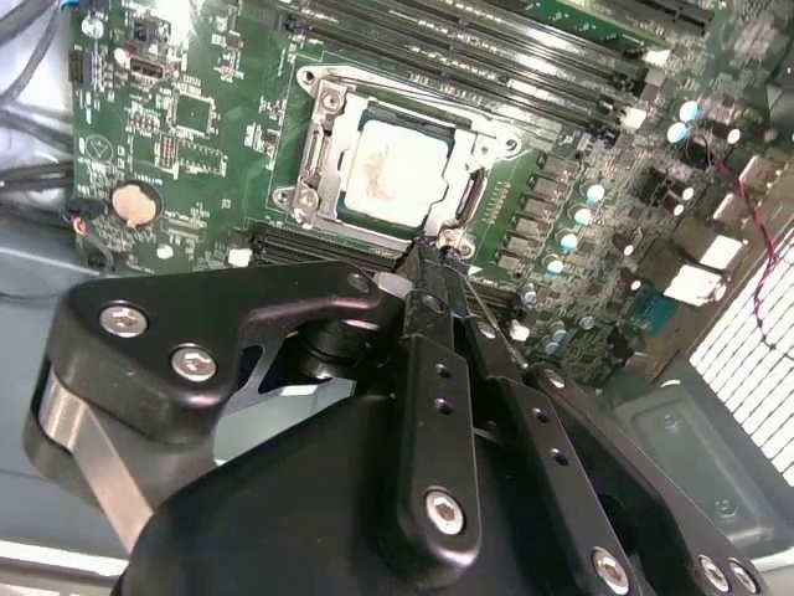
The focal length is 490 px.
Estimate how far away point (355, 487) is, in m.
0.068
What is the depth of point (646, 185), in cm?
23.1
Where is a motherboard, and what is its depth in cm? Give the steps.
Position in the image: (572, 143)
Edge pixels: (75, 191), (767, 191)
Span in pixels = 767 - 75 = 692 px
Physical span ≈ 32.0 cm
Depth = focal length × physical span / span in pixels = 490 × 32.0 / 692 = 22.7 cm
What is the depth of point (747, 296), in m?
0.217
